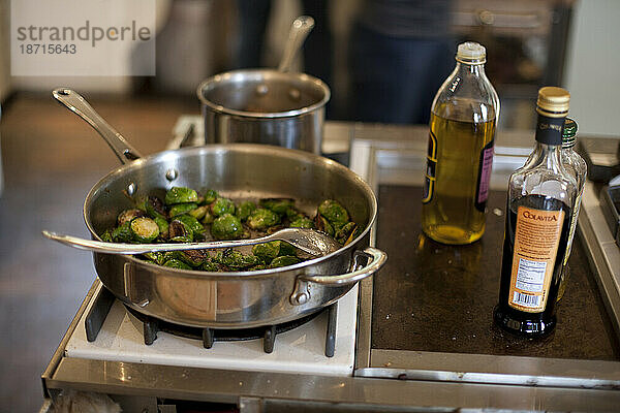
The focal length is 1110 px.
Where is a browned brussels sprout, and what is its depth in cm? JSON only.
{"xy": [238, 259], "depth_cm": 125.8}
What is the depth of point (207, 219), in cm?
138.2
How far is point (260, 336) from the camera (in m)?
1.203
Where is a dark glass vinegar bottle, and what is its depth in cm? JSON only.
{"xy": [536, 225], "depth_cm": 115.7}
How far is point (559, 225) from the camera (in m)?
1.152
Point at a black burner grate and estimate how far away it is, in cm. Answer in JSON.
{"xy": [207, 331], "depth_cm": 117.3}
